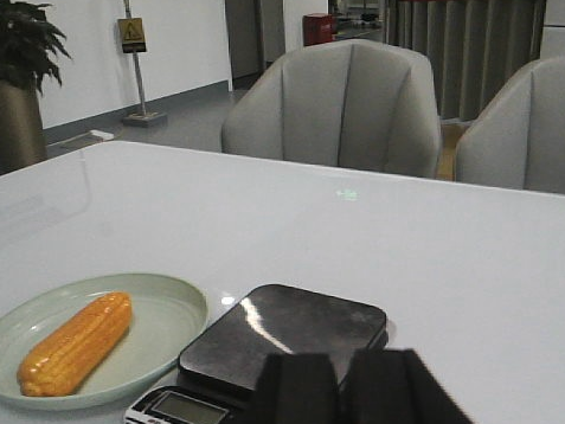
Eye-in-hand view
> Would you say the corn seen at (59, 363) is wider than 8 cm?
no
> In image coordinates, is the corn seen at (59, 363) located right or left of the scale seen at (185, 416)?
left
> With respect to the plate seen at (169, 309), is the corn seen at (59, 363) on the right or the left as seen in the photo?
left
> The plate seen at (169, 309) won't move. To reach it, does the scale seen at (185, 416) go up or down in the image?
up
